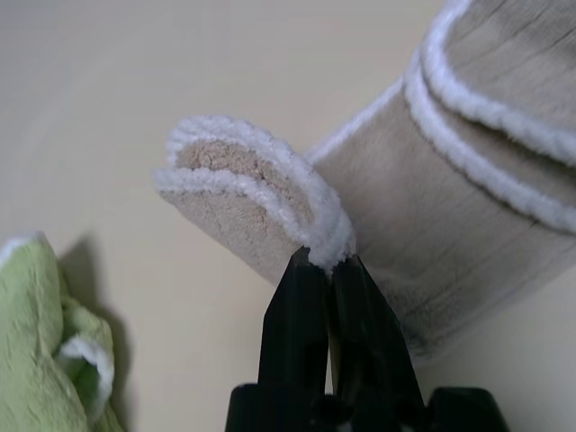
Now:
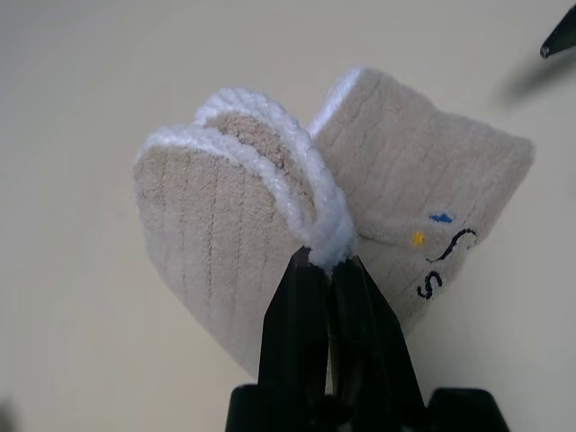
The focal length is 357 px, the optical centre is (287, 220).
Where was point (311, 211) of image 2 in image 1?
moved
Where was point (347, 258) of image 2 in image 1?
on the gripper
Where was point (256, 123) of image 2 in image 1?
moved
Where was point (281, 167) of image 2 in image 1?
moved
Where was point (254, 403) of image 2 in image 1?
on the gripper
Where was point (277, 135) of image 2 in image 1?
moved
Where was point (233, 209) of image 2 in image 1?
moved
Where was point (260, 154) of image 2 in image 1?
moved
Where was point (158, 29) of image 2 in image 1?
out of view
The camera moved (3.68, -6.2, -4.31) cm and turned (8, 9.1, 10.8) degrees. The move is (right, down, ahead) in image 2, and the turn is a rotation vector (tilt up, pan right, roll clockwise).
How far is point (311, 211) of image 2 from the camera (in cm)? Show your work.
In image 1: it moved, so can't triangulate
Depth by eye ≈ 11.0 cm
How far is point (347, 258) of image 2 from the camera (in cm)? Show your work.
In image 1: it moves with the camera, so can't triangulate
Depth by eye ≈ 10.3 cm
